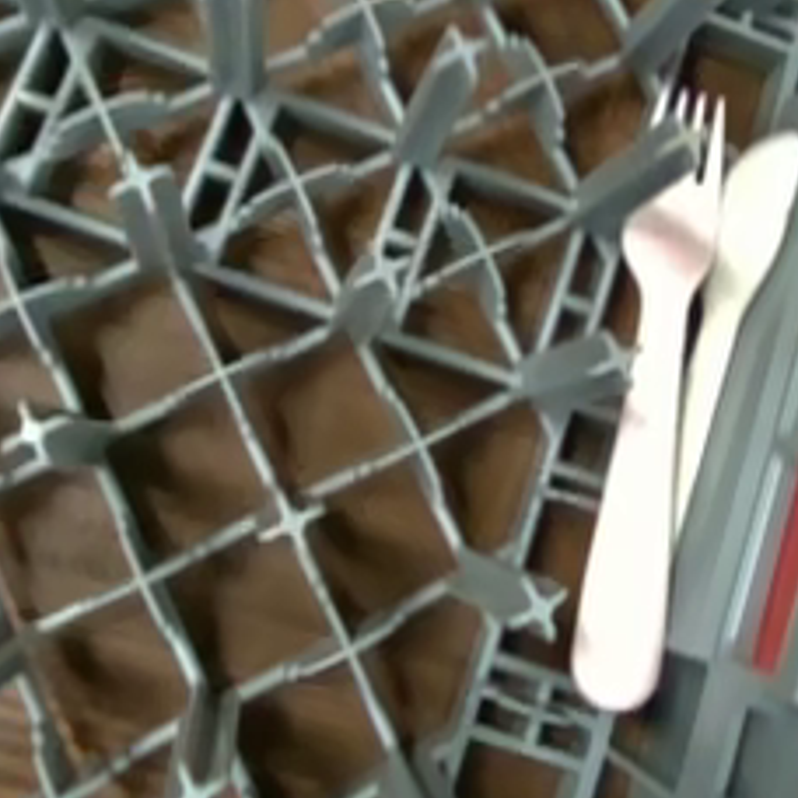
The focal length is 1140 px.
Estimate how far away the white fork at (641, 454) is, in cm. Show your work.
True size ~ 17.9 cm
Opposite edges: (608, 709), (689, 91)
Size in the image = sqrt((689 - 608)**2 + (709 - 91)**2) = 623 px
Depth = focal length * true size / size in the image = 1140 * 17.9 / 623 = 32.8 cm
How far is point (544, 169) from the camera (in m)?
0.330
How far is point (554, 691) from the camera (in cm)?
30.2
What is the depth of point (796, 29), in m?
0.347
